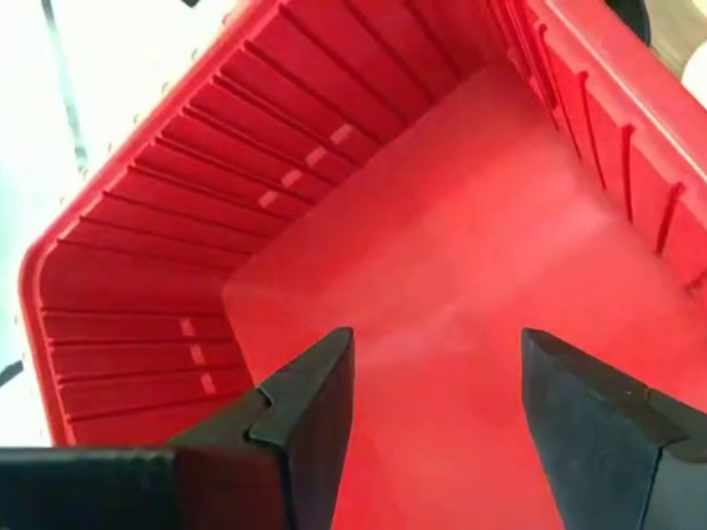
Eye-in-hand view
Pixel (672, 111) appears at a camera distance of 17 centimetres.
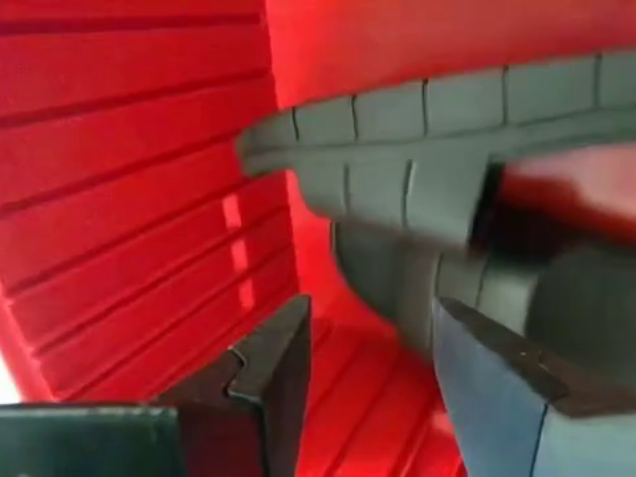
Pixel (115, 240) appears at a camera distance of 19 centimetres.
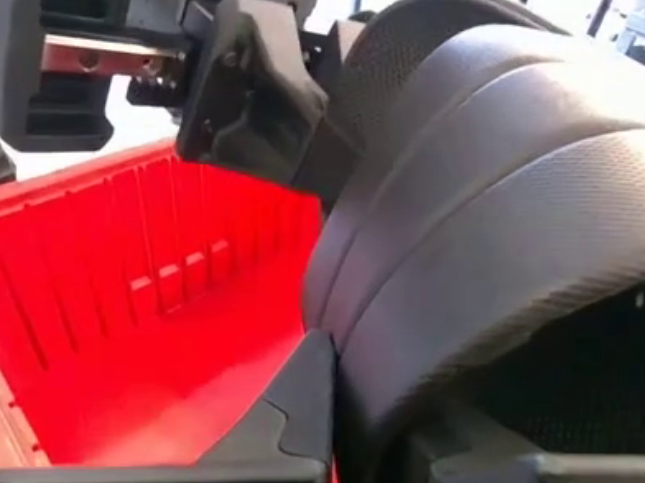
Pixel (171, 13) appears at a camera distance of 18 centimetres.
